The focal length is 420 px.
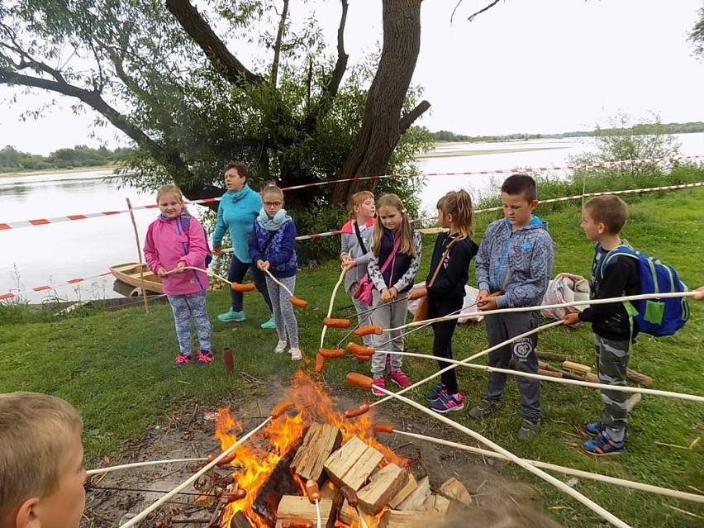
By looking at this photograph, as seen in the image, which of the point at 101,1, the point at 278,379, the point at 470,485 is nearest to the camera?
the point at 470,485

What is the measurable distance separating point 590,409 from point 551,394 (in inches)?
13.5

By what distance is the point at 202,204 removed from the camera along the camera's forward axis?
8.62m

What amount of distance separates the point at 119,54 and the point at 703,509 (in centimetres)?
1022

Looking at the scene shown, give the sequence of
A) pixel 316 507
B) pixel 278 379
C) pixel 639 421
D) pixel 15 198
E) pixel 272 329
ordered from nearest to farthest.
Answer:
pixel 316 507 → pixel 639 421 → pixel 278 379 → pixel 272 329 → pixel 15 198

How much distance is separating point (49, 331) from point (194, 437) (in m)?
4.21

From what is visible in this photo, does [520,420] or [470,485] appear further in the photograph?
[520,420]

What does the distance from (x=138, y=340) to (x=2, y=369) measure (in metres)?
1.46

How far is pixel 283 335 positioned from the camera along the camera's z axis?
4992 mm

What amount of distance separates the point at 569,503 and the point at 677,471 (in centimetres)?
91

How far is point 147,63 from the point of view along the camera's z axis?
8156 millimetres

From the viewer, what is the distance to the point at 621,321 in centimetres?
288

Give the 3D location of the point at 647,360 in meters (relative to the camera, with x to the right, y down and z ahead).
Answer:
(3.12, 1.02, 4.43)

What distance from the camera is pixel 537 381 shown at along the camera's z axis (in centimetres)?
341

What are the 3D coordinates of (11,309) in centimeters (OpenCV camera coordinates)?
(-565, 75, 696)

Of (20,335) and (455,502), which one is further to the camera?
(20,335)

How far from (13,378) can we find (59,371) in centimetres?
46

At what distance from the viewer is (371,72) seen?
9133 millimetres

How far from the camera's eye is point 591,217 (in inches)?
117

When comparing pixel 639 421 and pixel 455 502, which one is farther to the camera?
pixel 639 421

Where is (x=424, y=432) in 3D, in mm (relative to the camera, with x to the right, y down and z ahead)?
(584, 1361, 3393)

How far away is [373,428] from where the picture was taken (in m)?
3.34

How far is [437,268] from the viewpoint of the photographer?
3.62 m
